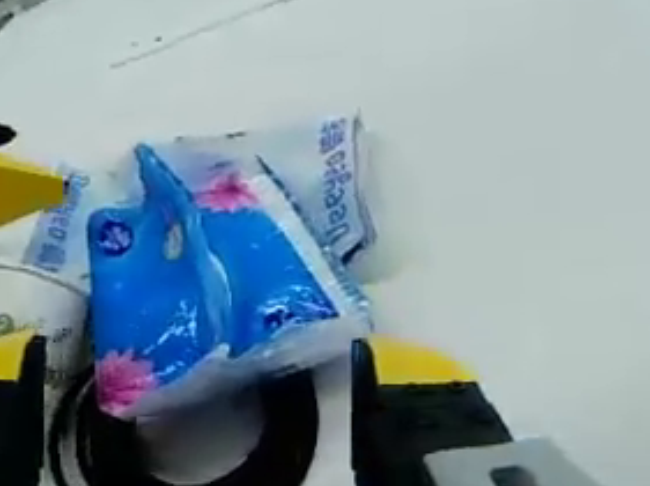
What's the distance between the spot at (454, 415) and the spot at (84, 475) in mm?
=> The actual distance between the spot at (454, 415) and the spot at (84, 475) is close to 169 mm.
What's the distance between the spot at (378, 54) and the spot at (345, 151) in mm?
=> The actual distance between the spot at (378, 54) and the spot at (345, 151) is close to 128 mm.
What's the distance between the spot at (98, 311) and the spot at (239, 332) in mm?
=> The actual distance between the spot at (98, 311) and the spot at (239, 332) is close to 80 mm.
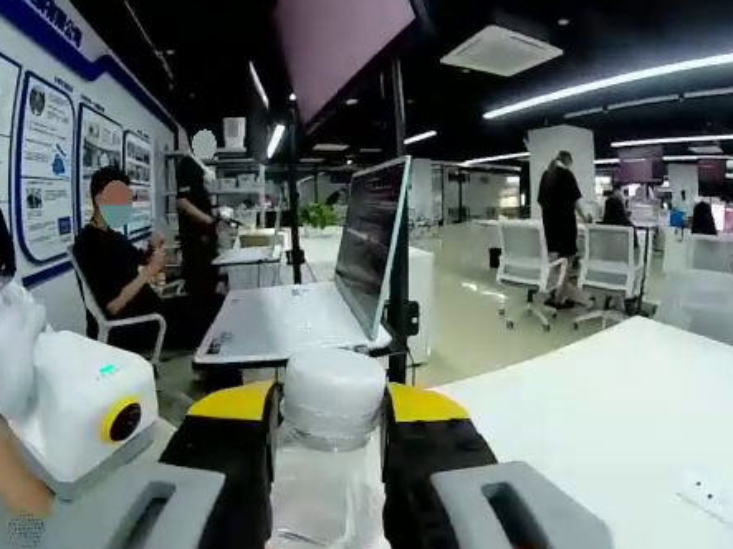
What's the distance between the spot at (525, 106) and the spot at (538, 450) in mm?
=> The actual distance between the spot at (525, 106) and the spot at (538, 450) is close to 4901 mm.
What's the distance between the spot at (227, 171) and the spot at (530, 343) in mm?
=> The actual distance between the spot at (227, 171) and the spot at (530, 343) is close to 4320 mm.
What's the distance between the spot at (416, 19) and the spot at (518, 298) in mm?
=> The actual distance between the spot at (416, 19) and the spot at (518, 298) is close to 3763 mm.
